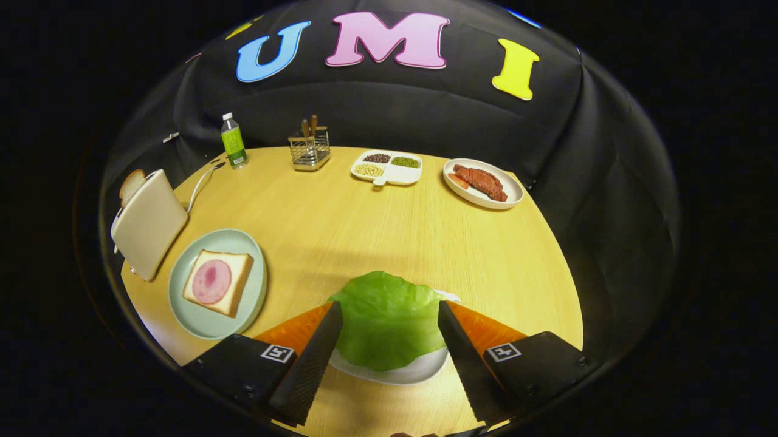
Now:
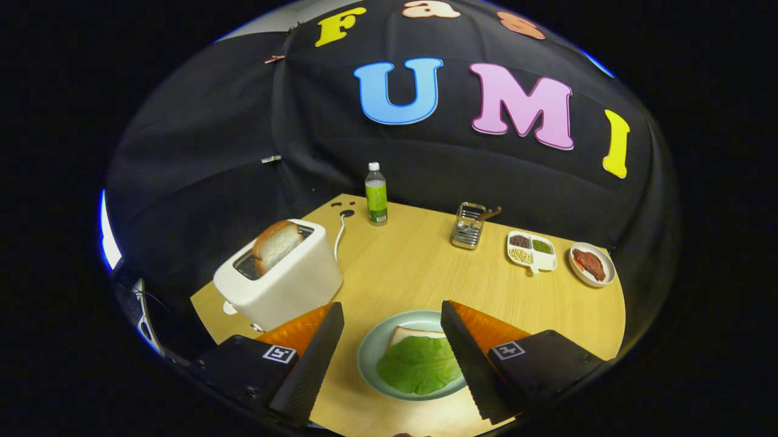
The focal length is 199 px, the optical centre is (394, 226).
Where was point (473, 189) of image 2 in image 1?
[330, 119]
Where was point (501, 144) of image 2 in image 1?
[358, 73]
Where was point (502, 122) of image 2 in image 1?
[356, 54]
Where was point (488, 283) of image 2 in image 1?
[315, 200]
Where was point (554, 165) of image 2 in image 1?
[423, 84]
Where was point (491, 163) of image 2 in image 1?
[344, 90]
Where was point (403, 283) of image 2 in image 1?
[234, 212]
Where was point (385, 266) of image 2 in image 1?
[228, 201]
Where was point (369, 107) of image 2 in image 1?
[242, 72]
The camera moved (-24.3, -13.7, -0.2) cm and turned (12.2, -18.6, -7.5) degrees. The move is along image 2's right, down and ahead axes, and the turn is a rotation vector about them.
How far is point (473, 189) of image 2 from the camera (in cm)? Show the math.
In image 1: (330, 119)
Lens distortion: too large to triangulate
Estimated depth ≈ 64.4 cm
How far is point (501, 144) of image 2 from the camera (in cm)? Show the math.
In image 1: (358, 73)
Lens distortion: too large to triangulate
Estimated depth ≈ 51.5 cm
